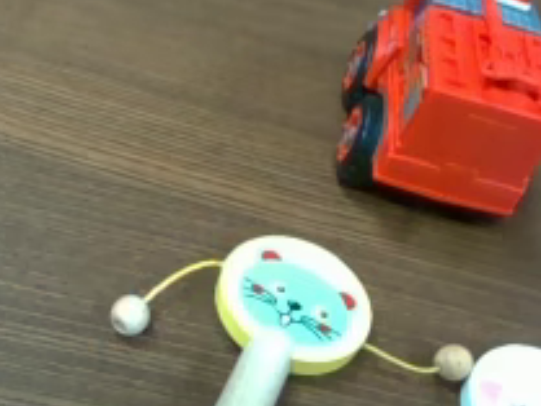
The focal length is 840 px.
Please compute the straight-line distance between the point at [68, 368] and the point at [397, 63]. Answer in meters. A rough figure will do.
0.16 meters

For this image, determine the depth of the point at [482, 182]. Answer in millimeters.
289 millimeters

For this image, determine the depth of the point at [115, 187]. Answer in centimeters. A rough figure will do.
29 centimeters

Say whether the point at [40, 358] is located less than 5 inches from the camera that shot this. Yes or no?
no

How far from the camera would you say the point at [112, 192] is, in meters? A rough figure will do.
0.28 meters

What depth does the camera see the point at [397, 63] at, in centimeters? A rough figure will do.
30 centimeters

